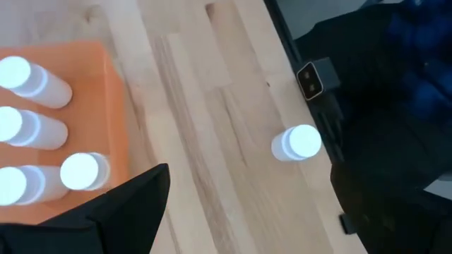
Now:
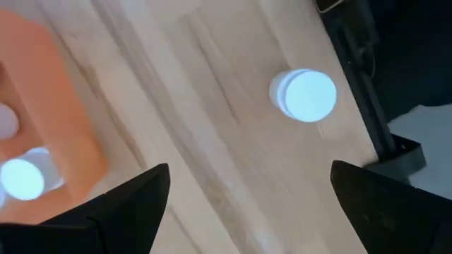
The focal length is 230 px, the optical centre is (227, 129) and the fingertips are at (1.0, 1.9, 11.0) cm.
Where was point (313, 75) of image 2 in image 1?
[306, 128]
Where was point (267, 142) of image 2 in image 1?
[267, 185]
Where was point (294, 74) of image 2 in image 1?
[291, 128]
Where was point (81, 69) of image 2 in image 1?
[135, 108]
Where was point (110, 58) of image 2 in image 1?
[158, 104]
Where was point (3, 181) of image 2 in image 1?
[62, 170]
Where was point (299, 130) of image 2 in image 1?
[291, 178]
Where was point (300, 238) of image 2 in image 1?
out of view
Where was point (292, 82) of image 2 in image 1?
[292, 132]
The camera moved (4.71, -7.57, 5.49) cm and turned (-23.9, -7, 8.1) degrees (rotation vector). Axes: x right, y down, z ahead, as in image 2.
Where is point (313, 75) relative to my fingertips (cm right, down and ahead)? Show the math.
In image 1: (306, 128)
Lens distortion: small
Corrected for the turn = (306, 128) rotated by (23.9, 7, -8.1) degrees = (342, 7)
Shift in y = 7 − 75 = -68 px
Pixels from centre = 7 − 129 = -122 px
Depth = (focal length × move down − pixels from centre × move ahead) / shift = (230 × (-7.57) − (-122) × 5.49) / (-68) = (-1741.1 − (-669.78)) / (-68) = -1071.32 / (-68) = 15.8 cm
Right of the camera = (x − centre x) × depth / focal length = (313 − 227) × 15.8 / 230 = 5.9 cm
Down from the camera = (y − centre y) × depth / focal length = (75 − 129) × 15.8 / 230 = -3.7 cm
Offset = (right, down, depth) − fingertips = (5.9, -3.7, 15.8) − (1.0, 1.9, 11.0) = (4.9, -5.6, 4.8) cm
If I closed now, would that point be between the fingertips? no
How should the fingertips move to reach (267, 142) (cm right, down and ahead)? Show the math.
In image 1: (267, 185)
Lens distortion: small
Corrected for the turn = (267, 185) rotated by (23.9, 7, -8.1) degrees = (297, 80)
Shift in y = 80 − 142 = -62 px
Pixels from centre = 80 − 129 = -49 px
Depth = (focal length × move down − pixels from centre × move ahead) / shift = (230 × (-7.57) − (-49) × 5.49) / (-62) = (-1741.1 − (-269.01)) / (-62) = -1472.09 / (-62) = 23.7 cm
Right of the camera = (x − centre x) × depth / focal length = (267 − 227) × 23.7 / 230 = 4.1 cm
Down from the camera = (y − centre y) × depth / focal length = (142 − 129) × 23.7 / 230 = 1.3 cm
Offset = (right, down, depth) − fingertips = (4.1, 1.3, 23.7) − (1.0, 1.9, 11.0) = (3.1, -0.6, 12.7) cm
If I closed now, would that point be between the fingertips? no
